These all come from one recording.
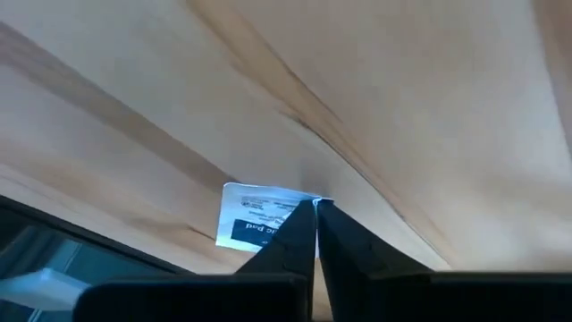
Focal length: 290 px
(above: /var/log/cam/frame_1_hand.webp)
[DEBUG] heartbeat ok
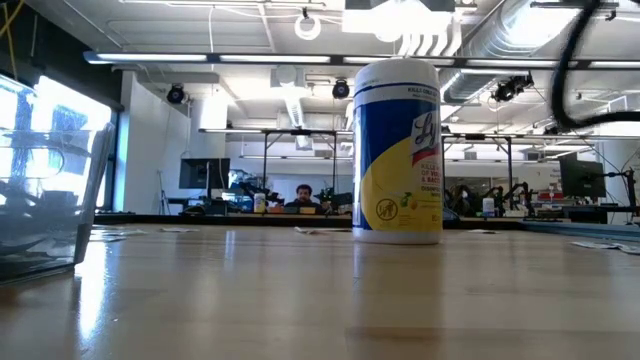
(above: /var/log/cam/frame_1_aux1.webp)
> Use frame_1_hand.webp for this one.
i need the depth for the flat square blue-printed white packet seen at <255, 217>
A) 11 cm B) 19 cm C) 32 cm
A) 11 cm
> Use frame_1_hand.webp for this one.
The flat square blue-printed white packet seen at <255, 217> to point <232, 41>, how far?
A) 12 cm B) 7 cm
B) 7 cm
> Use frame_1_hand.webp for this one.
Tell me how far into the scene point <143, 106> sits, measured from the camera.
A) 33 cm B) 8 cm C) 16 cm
B) 8 cm
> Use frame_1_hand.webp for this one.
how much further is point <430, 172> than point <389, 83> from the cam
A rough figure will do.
2 cm
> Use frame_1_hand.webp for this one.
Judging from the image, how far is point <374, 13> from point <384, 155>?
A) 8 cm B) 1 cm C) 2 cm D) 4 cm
D) 4 cm
